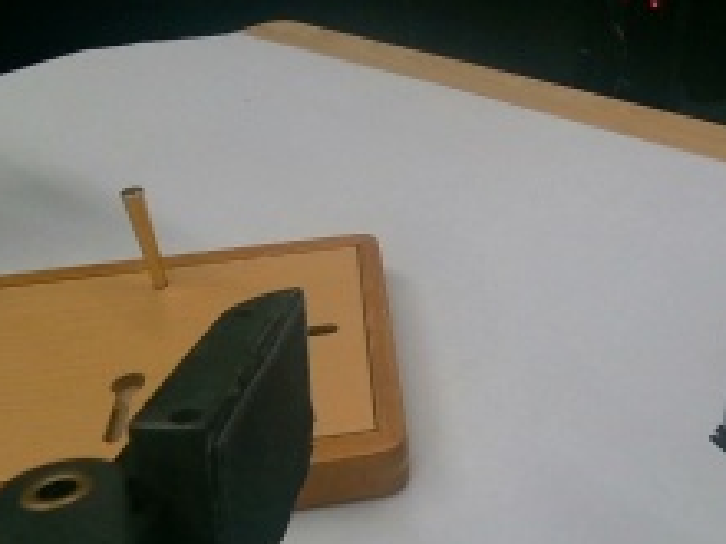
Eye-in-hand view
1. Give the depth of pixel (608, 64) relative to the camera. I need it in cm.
about 191.0 centimetres
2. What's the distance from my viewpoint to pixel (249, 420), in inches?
about 3.1 inches
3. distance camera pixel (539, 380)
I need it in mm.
about 249 millimetres
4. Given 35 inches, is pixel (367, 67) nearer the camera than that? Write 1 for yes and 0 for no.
1
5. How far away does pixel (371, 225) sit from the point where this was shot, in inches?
about 13.7 inches
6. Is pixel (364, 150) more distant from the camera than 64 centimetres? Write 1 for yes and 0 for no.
0
